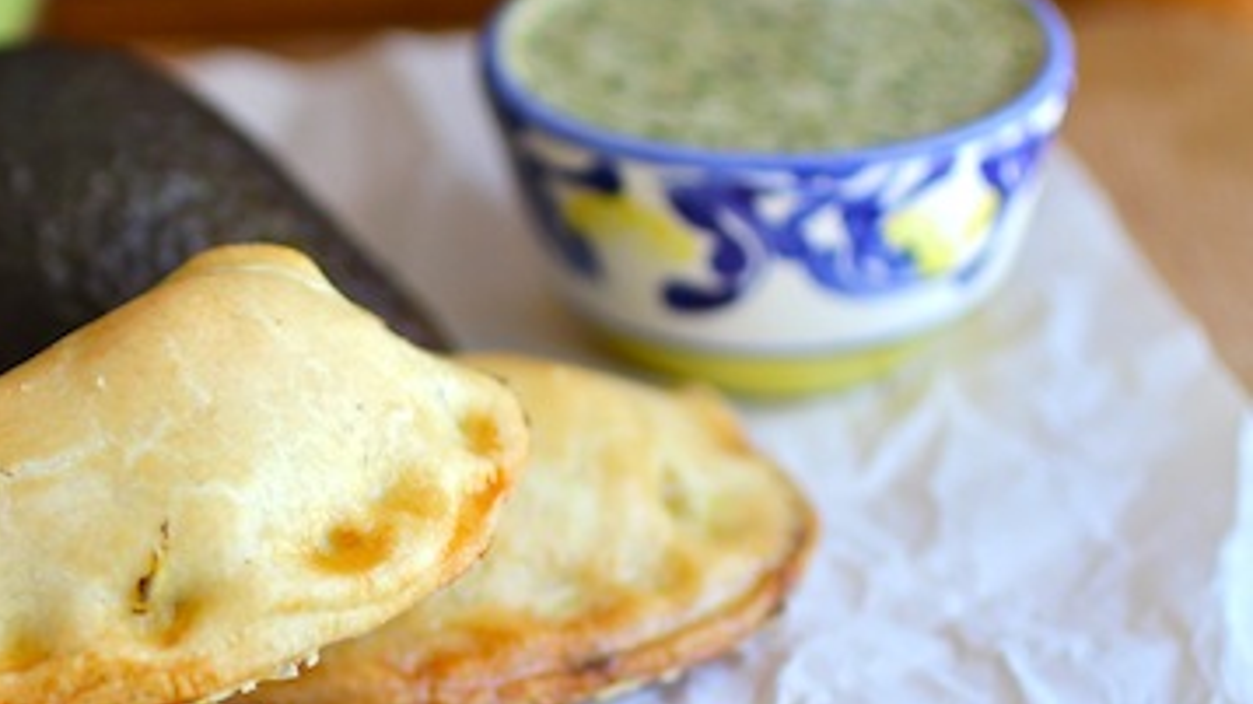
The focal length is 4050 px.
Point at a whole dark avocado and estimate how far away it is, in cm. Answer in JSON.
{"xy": [12, 215], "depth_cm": 60.2}
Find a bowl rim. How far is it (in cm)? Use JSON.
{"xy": [792, 159], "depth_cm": 60.4}
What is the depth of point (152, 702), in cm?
48.9
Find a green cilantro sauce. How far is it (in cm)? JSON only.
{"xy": [775, 40], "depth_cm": 64.3}
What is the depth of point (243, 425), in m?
0.500
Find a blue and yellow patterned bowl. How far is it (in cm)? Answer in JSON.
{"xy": [775, 222], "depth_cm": 60.8}
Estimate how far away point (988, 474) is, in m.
0.605
